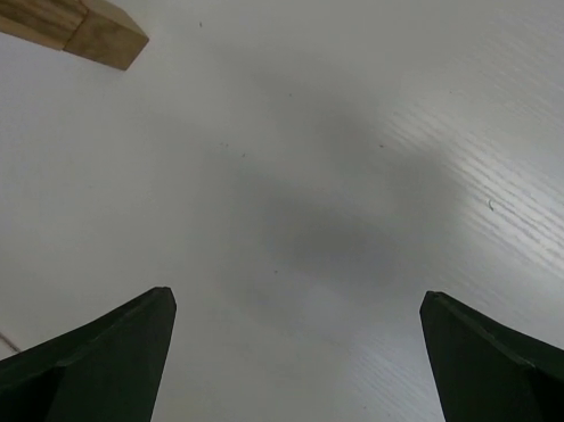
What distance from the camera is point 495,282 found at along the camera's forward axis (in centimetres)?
26.4

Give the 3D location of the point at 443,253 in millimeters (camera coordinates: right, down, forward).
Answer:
(100, 26, 272)

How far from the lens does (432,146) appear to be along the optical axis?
269 mm

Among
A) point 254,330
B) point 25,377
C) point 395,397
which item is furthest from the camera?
point 254,330

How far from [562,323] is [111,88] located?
0.337m

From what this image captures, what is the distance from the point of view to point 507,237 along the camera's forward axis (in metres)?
0.260

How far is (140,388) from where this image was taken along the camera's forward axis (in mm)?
120

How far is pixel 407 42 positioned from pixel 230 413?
0.283 metres

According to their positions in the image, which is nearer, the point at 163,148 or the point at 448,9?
the point at 448,9

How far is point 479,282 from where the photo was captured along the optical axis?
267 millimetres

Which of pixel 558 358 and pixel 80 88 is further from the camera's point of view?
pixel 80 88

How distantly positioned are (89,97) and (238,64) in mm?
118

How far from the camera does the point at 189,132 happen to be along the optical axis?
0.316 meters

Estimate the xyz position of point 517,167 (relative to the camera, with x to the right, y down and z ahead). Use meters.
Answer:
(0.137, -0.025, 0.255)

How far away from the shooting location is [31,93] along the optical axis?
0.352 metres

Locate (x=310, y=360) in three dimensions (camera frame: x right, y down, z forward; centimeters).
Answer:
(2.0, 10.4, 30.5)

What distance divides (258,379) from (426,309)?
8.19 inches

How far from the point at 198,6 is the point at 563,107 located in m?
0.233

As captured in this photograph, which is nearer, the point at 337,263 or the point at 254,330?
the point at 337,263

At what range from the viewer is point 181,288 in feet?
1.083

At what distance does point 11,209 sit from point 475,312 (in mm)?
370

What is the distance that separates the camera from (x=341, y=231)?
290mm

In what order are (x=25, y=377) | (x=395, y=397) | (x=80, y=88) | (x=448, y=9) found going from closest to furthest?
(x=25, y=377) < (x=448, y=9) < (x=395, y=397) < (x=80, y=88)
